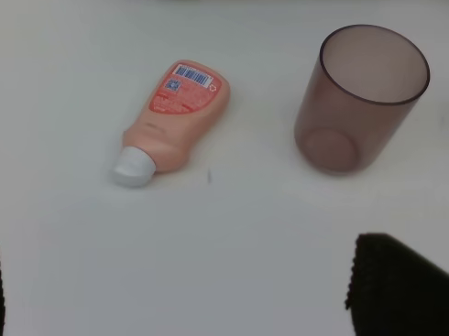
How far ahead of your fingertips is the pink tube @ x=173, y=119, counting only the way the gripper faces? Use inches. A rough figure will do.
11 inches forward.
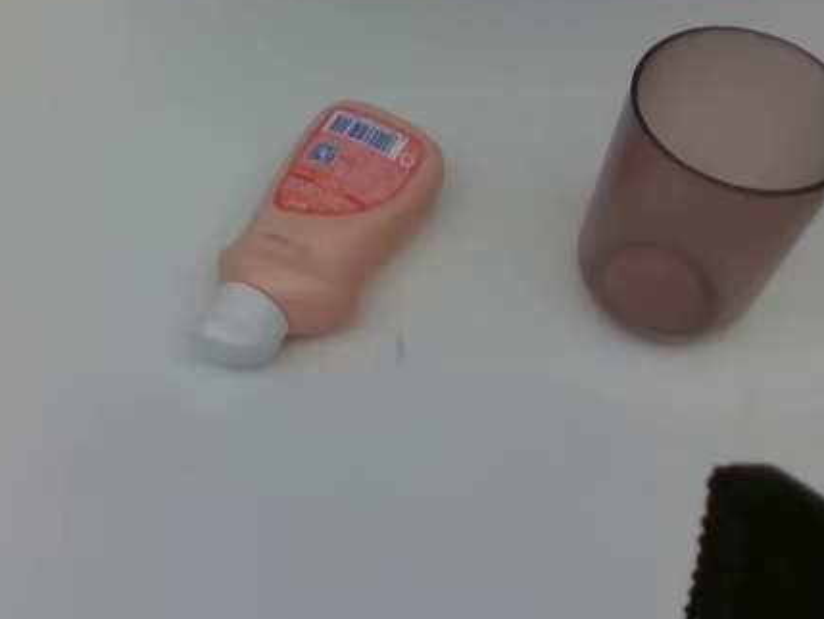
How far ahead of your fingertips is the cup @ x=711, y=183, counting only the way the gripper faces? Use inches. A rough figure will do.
9 inches forward.
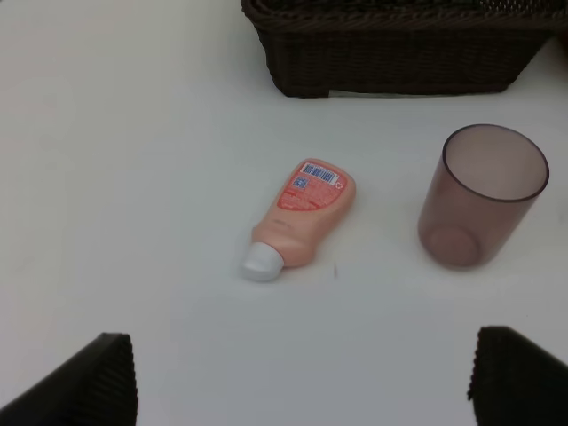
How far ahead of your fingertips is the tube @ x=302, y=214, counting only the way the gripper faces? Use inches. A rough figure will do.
11 inches forward.
